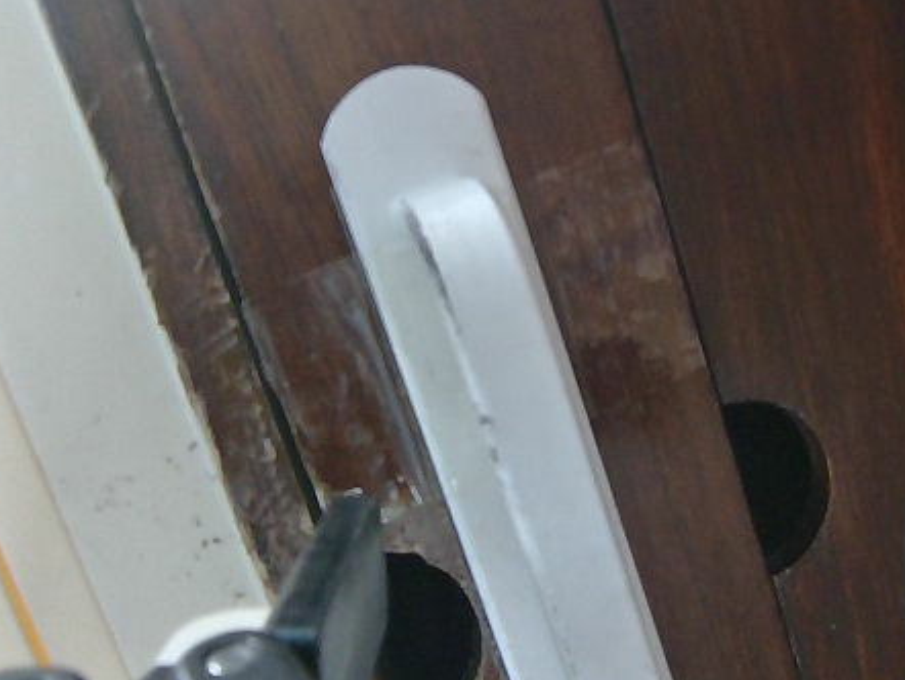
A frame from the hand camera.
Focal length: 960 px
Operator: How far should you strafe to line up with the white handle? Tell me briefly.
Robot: 1.4 in to the left, approximately.
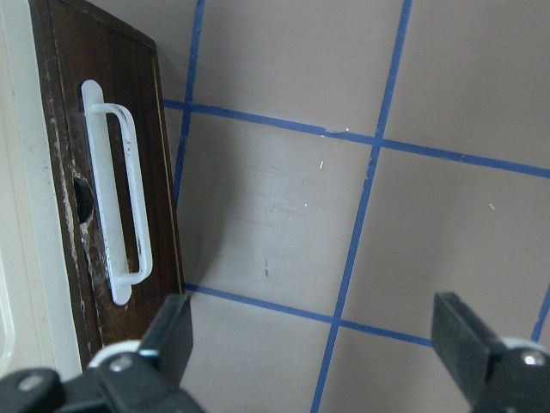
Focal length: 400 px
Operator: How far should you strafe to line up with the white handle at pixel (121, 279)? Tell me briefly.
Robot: 6.4 in to the left, approximately.
